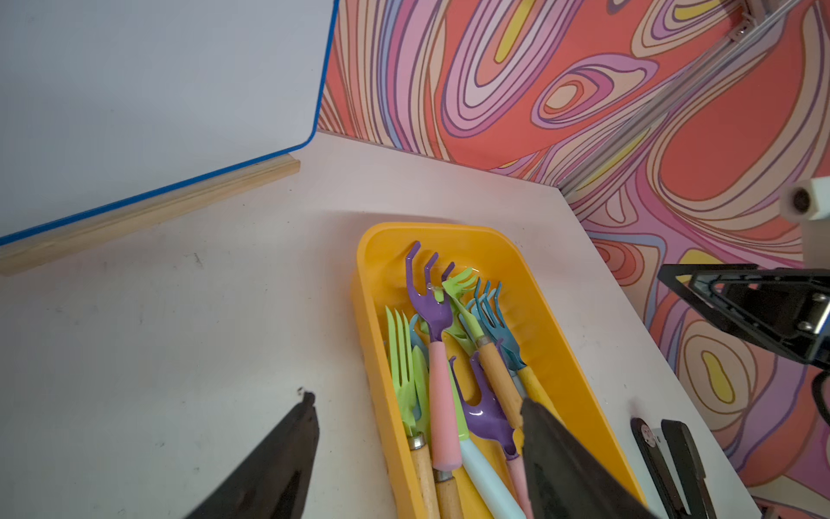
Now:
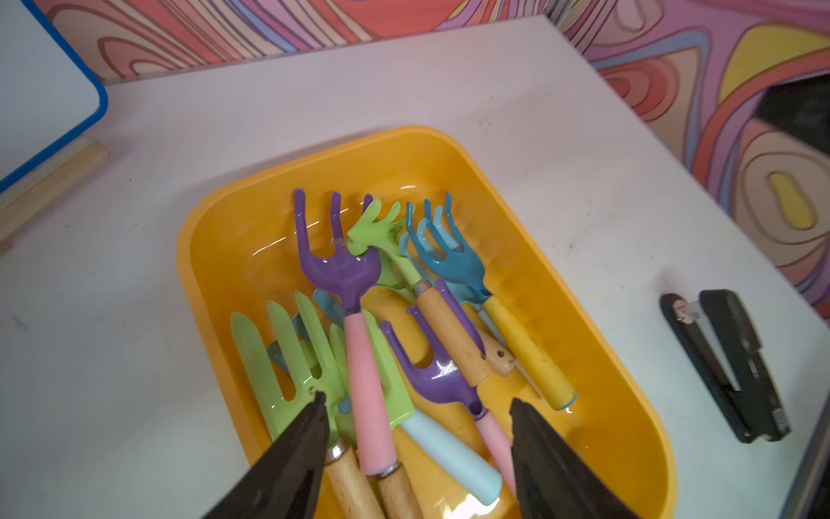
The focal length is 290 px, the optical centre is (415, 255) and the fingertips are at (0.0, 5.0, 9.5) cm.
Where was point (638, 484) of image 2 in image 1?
out of view
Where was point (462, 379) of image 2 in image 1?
[503, 422]
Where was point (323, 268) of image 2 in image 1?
[419, 301]
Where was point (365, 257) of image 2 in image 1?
[442, 305]
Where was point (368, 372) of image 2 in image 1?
[447, 388]
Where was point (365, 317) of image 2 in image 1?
[444, 347]
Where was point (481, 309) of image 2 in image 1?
[515, 375]
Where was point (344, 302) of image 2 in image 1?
[431, 332]
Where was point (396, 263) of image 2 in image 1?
[464, 317]
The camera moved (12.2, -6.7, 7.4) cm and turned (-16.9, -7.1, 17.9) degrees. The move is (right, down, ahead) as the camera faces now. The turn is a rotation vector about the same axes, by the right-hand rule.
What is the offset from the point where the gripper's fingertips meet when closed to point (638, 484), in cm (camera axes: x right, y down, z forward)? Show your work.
In image 1: out of view, so can't triangulate
Depth ≈ 21.8 cm
Right of the camera ≈ 16.8 cm
Down from the camera ≈ 16.2 cm
Offset = (right, down, depth) - fingertips = (16.8, 16.2, 21.8) - (0.0, 5.0, 9.5) = (16.8, 11.2, 12.3) cm
Would closing now pinch that exact spot? no
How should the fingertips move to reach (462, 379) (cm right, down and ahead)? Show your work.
In image 1: (503, 422)
Lens distortion: small
With the camera's turn undone = (503, 422) rotated by (16.9, 7.1, -17.9) degrees = (565, 292)
Parallax in x = 565 - 462 = 103 px
Pixels from centre = 565 - 415 = 150 px
Depth = (focal length * move right - pixels from centre * move ahead) / parallax = (290 * 12.2 - 150 * 7.4) / 103 = (3538 - 1110) / 103 = 2428 / 103 = 23.6 cm
Right of the camera ≈ 3.8 cm
Down from the camera ≈ 9.4 cm
Offset = (right, down, depth) - fingertips = (3.8, 9.4, 23.6) - (0.0, 5.0, 9.5) = (3.8, 4.4, 14.1) cm
Would closing now pinch that exact spot? no
